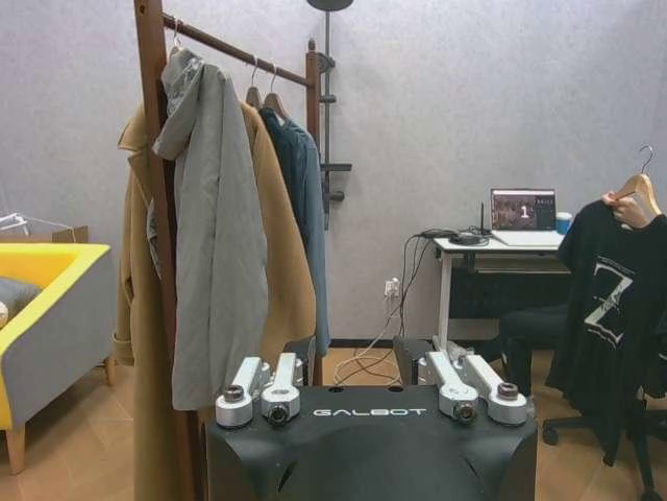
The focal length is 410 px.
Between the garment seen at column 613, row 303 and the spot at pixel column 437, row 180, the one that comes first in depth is the garment seen at column 613, row 303.
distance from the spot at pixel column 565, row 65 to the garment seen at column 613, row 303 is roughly 5.4 ft
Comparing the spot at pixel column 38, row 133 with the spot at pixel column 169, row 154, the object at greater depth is the spot at pixel column 38, row 133.
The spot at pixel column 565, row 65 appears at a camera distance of 7.2 ft.
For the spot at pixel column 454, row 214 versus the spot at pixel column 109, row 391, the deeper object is the spot at pixel column 454, row 214.
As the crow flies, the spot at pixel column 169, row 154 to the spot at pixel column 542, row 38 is 7.3 ft.
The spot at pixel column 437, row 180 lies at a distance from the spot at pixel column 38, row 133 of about 7.6 ft.
